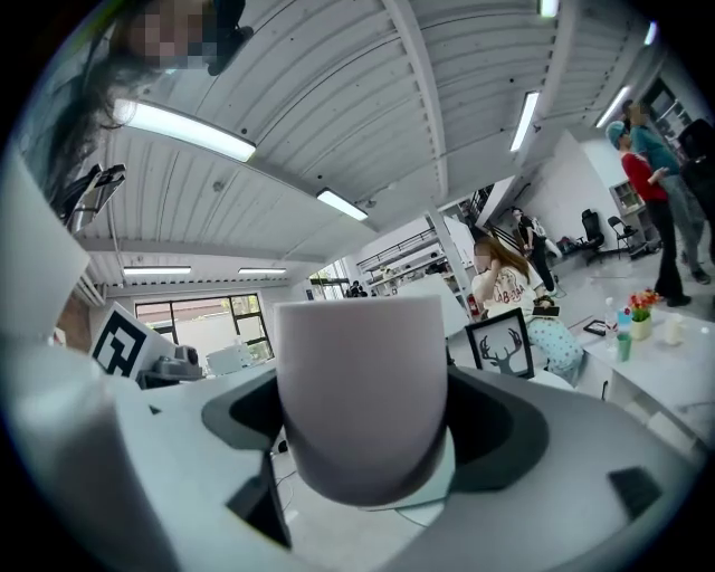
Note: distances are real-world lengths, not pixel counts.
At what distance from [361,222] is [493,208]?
4.480 m

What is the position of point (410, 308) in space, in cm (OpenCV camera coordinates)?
(2.1, 1.1, 7.1)

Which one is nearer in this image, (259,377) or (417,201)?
(259,377)

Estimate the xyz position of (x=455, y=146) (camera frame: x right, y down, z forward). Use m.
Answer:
(1.464, -2.192, 2.039)

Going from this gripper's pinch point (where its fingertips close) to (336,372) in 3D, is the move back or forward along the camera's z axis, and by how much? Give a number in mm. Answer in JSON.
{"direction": "back", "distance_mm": 44}

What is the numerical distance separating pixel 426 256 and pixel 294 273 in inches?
156.59

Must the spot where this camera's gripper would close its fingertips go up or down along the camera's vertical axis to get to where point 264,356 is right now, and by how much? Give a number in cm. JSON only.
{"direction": "down", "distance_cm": 210.4}

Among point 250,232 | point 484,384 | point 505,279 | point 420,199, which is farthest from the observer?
point 420,199

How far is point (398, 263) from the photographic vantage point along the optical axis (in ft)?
12.807

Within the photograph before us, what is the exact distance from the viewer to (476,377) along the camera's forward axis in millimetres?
73

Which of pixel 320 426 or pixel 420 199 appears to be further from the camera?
pixel 420 199

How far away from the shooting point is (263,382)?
70 mm

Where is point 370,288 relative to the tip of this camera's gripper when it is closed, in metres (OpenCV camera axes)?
(0.178, 0.050, 3.857)

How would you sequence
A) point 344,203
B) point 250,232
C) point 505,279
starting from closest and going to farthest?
point 505,279 → point 344,203 → point 250,232

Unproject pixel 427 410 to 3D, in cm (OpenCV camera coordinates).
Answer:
(3.2, 6.4, 7.1)

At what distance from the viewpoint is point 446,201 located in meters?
3.504

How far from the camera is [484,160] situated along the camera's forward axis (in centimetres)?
245.8

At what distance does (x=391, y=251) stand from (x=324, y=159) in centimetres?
320.0

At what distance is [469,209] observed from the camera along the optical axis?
5.290m

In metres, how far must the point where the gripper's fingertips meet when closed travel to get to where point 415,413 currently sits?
0.051

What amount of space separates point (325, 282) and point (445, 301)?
5105 mm

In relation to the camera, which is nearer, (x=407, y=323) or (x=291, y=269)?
(x=407, y=323)

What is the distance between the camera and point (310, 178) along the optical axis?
6.656 ft

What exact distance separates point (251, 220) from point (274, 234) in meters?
0.612

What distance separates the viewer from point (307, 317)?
0.065m

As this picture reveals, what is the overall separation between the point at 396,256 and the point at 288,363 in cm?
391.8

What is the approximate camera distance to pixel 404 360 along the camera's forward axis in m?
0.067
